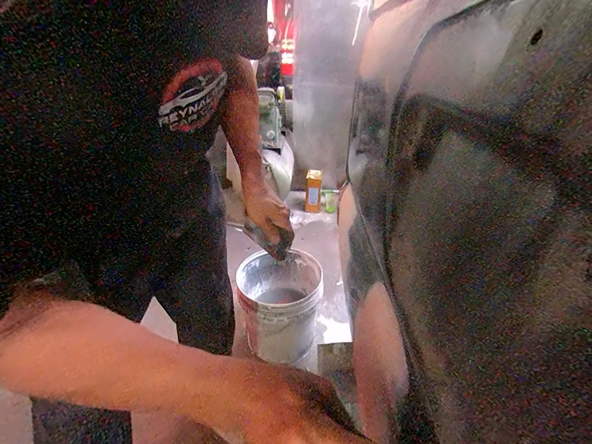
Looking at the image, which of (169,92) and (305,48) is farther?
(305,48)

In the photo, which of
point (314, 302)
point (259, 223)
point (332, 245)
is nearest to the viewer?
point (259, 223)

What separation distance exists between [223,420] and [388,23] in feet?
2.673

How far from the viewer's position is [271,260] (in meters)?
1.127

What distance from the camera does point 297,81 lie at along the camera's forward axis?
2026mm

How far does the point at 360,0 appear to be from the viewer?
1685 mm

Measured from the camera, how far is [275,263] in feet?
3.718

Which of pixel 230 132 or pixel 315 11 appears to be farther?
pixel 315 11

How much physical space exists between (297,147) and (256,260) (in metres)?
1.269

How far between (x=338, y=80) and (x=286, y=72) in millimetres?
625

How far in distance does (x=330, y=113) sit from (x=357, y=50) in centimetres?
39.7

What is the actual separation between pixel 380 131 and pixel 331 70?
5.502 ft

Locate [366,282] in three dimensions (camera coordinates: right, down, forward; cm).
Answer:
(9.2, 7.8, 38.1)

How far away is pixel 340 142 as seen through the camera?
79.73 inches

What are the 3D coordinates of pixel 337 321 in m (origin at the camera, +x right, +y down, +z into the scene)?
(0.176, 0.418, 1.238)

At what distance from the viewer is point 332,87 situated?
1952 mm

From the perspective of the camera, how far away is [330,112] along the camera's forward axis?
1.995 metres

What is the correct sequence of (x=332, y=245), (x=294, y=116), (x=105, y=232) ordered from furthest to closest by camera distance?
(x=294, y=116)
(x=332, y=245)
(x=105, y=232)

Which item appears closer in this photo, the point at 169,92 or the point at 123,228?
the point at 169,92

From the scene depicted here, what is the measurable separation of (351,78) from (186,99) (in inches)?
74.11

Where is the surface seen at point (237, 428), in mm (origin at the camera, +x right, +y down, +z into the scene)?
(-129, 450, 640)

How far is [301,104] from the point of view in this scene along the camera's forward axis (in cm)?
205.3

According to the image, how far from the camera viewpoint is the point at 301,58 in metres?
1.985
